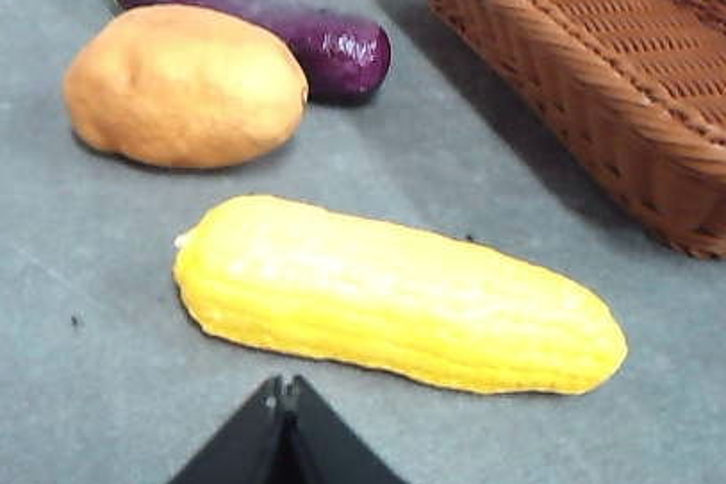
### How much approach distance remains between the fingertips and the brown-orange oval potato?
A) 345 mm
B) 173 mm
B) 173 mm

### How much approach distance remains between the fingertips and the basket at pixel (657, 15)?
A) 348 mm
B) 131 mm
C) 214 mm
A) 348 mm

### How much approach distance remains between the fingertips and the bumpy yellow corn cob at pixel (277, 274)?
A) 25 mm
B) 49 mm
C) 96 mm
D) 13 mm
C) 96 mm

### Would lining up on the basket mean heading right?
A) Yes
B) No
A) Yes

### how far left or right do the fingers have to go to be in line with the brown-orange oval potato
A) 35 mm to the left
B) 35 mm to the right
A) 35 mm to the left

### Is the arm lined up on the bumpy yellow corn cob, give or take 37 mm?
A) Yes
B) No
A) Yes

